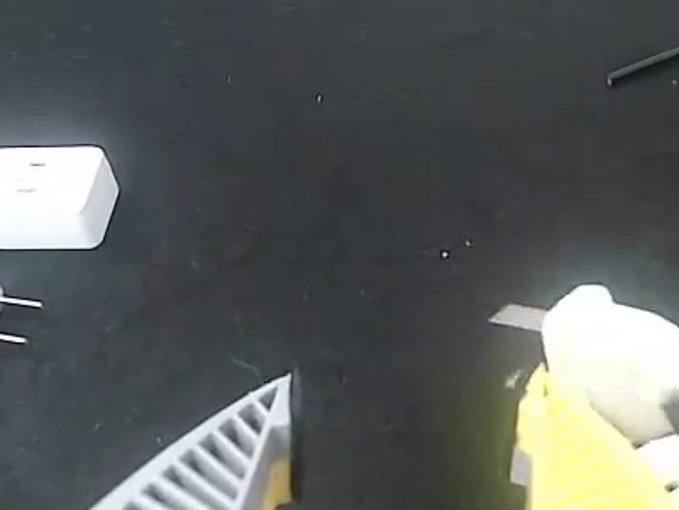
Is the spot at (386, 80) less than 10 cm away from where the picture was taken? No.
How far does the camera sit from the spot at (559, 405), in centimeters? It's 11.4 cm away.
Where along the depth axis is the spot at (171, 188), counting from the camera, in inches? I'd say 11.0 in.
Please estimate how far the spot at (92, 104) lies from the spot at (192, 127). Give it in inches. Around 1.8 in.
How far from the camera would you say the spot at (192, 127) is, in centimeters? Depth: 30.0 cm.
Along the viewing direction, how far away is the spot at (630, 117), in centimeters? About 28.8 cm.
